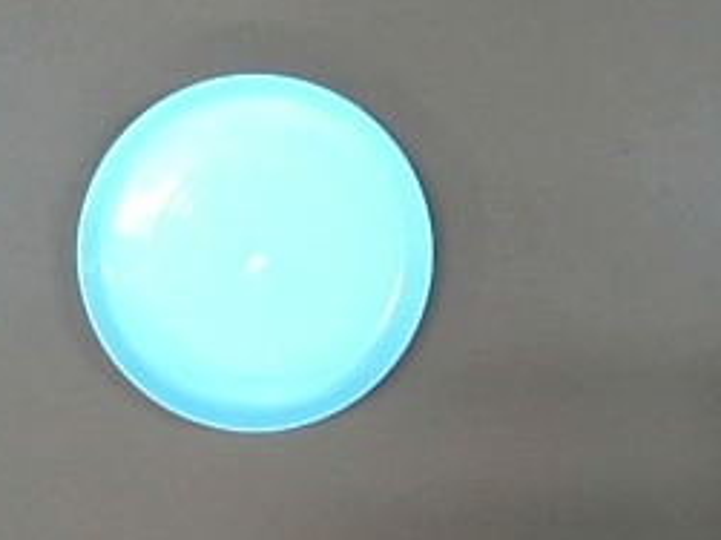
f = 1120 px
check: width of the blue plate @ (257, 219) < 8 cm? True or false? False.
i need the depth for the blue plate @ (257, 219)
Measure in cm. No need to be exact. 59
